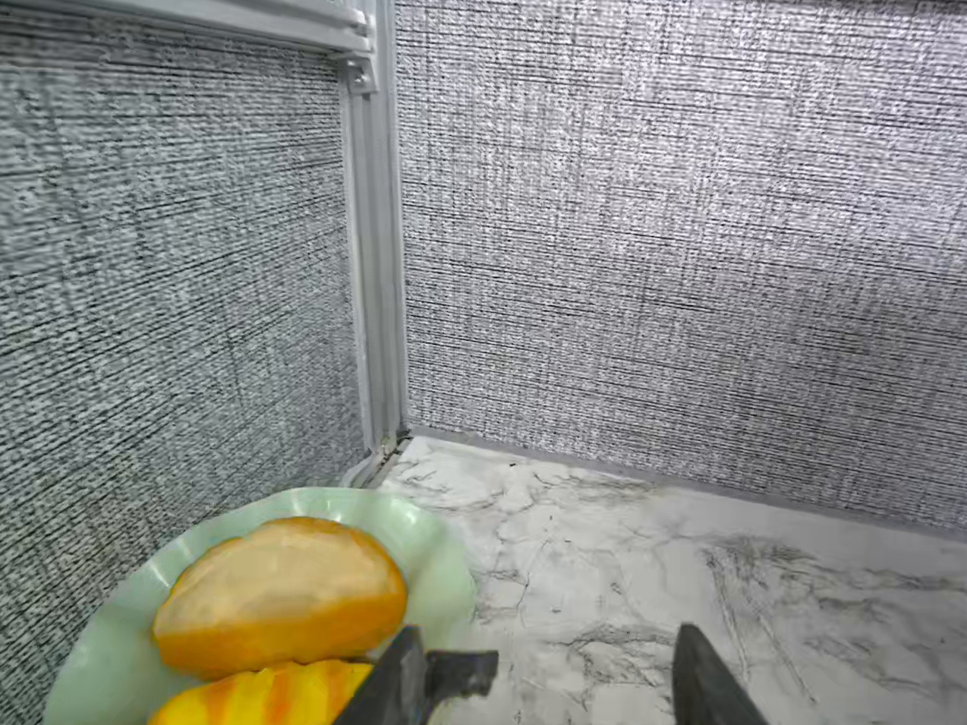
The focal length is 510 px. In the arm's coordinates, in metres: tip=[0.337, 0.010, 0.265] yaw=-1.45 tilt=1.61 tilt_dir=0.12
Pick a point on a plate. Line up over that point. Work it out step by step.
Plate: at (110, 684)
Spot straight below the gripper: below the picture
Error right in the picture ≈ -0.222 m
Error up in the picture ≈ 0.122 m
Picture right, in the arm's axes = (cos(yaw), sin(yaw)) = (cos(-1.45), sin(-1.45)) = (0.121, -0.993)
Picture up, in the arm's axes = (-sin(yaw), cos(yaw)) = (0.993, 0.121)
Move = error right * picture right + error up * picture up = -0.222 * (0.121, -0.993) + 0.122 * (0.993, 0.121) = (0.094, 0.235) m
Target = tip + move = (0.337, 0.010) + (0.094, 0.235) = (0.431, 0.245) m
Length of the move = sqrt(0.094^2 + 0.235^2) = 0.253 m
Already lined up (within 0.02 m)? 0.253 >= 0.02, so no
